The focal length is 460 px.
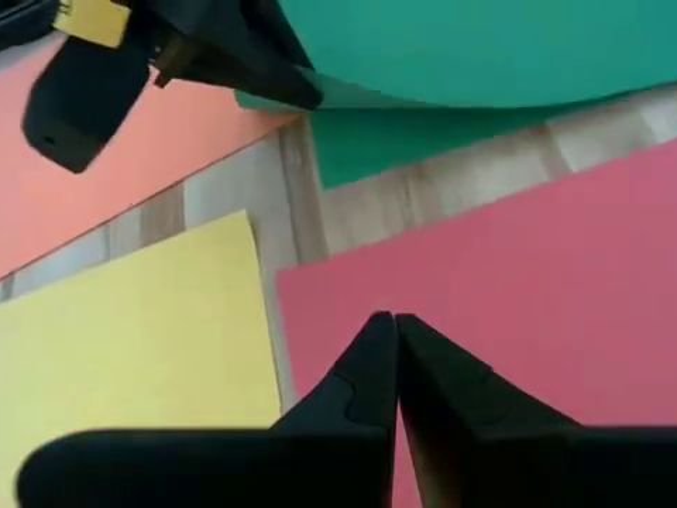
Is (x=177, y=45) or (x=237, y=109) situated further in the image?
(x=237, y=109)

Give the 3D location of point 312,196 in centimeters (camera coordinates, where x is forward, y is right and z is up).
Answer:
(26.9, -1.5, 3.3)

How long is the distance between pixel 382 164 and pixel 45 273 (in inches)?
9.26

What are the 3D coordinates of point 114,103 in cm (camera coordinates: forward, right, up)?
(16.5, -7.9, 5.3)

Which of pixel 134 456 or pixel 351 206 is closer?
pixel 134 456

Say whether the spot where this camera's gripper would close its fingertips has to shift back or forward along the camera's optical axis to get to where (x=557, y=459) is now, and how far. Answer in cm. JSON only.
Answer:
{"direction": "back", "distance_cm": 7.1}

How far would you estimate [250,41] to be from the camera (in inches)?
8.24

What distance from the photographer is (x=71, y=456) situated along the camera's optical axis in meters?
0.035

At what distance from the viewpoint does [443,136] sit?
25.8 centimetres

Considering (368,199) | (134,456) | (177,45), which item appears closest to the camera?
(134,456)

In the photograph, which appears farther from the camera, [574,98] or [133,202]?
[133,202]

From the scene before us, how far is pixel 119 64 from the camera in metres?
0.164

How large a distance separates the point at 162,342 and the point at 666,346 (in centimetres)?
24.6

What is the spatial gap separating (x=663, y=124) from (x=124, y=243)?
0.316 meters

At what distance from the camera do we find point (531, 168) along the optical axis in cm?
23.4

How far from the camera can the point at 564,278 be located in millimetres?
206

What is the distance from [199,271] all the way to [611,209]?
0.727 feet

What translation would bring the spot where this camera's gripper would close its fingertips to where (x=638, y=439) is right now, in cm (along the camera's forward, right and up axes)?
(-7.5, 0.9, 0.5)

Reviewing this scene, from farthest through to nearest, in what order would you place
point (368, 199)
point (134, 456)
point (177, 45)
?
point (368, 199) → point (177, 45) → point (134, 456)

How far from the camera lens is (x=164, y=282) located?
27.6cm

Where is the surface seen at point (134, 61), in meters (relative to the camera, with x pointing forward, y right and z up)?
(0.166, -0.073, 0.069)

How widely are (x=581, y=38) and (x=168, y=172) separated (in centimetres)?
27.0

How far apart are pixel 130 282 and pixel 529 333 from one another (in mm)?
229

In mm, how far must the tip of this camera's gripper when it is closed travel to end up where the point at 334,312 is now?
127

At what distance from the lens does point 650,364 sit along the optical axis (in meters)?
0.182

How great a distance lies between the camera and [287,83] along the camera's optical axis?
229 millimetres

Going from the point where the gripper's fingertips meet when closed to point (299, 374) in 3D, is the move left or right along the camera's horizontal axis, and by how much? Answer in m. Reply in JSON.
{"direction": "left", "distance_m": 0.033}
